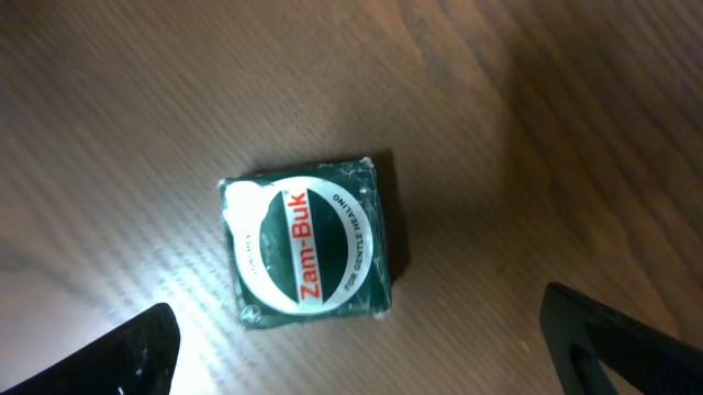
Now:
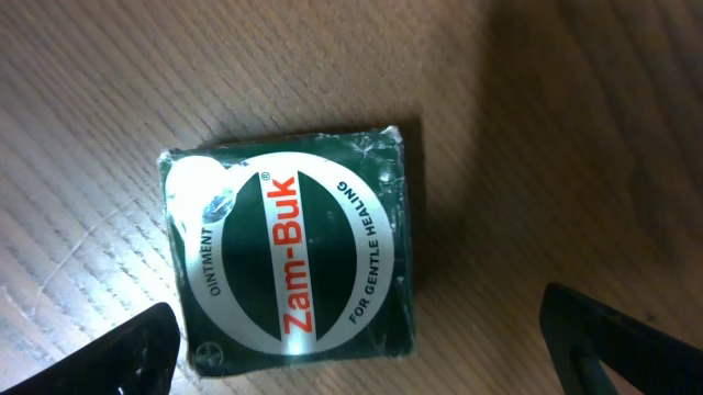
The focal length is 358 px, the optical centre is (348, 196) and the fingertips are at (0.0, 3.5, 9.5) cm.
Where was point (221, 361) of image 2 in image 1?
[259, 318]
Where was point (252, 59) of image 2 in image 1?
[275, 117]
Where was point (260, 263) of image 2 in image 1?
[284, 251]
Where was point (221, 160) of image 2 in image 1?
[259, 183]
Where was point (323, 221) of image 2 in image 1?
[324, 221]
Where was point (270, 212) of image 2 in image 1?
[290, 216]
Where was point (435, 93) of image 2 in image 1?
[401, 133]
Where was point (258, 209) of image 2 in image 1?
[282, 214]
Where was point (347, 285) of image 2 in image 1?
[342, 264]
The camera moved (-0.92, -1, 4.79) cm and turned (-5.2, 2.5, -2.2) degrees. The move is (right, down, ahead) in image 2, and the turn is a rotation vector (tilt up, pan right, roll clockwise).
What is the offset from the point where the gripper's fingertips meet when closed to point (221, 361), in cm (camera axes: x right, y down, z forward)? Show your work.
Same point in image 1: (259, 318)
Lens distortion: small
With the camera's turn undone = (259, 318) rotated by (5.2, -2.5, 2.2) degrees = (241, 280)
Parallax in y = 280 - 361 = -81 px
Pixels from centre = 280 - 196 = 84 px
Depth = (focal length × move down - pixels from centre × move ahead) / parallax = (358 × (-1) - 84 × 4.79) / (-81) = (-358 - 402.36) / (-81) = -760.36 / (-81) = 9.4 cm
Right of the camera = (x - centre x) × depth / focal length = (221 - 348) × 9.4 / 358 = -3.3 cm
Down from the camera = (y - centre y) × depth / focal length = (361 - 196) × 9.4 / 358 = 4.3 cm
Offset = (right, down, depth) - fingertips = (-3.3, 4.3, 9.4) - (0.0, 3.5, 9.5) = (-3.3, 0.8, -0.1) cm
Between the fingers? maybe
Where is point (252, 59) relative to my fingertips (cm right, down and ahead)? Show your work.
Same point in image 1: (275, 117)
Lens distortion: small
With the camera's turn undone = (275, 117) rotated by (5.2, -2.5, 2.2) degrees = (260, 78)
Parallax in y = 78 - 59 = 19 px
Pixels from centre = 78 - 196 = -118 px
Depth = (focal length × move down - pixels from centre × move ahead) / parallax = (358 × (-1) - (-118) × 4.79) / 19 = (-358 - (-565.22)) / 19 = 207.22 / 19 = 10.9 cm
Right of the camera = (x - centre x) × depth / focal length = (252 - 348) × 10.9 / 358 = -2.9 cm
Down from the camera = (y - centre y) × depth / focal length = (59 - 196) × 10.9 / 358 = -4.2 cm
Offset = (right, down, depth) - fingertips = (-2.9, -4.2, 10.9) - (0.0, 3.5, 9.5) = (-2.9, -7.7, 1.4) cm
Between the fingers? no
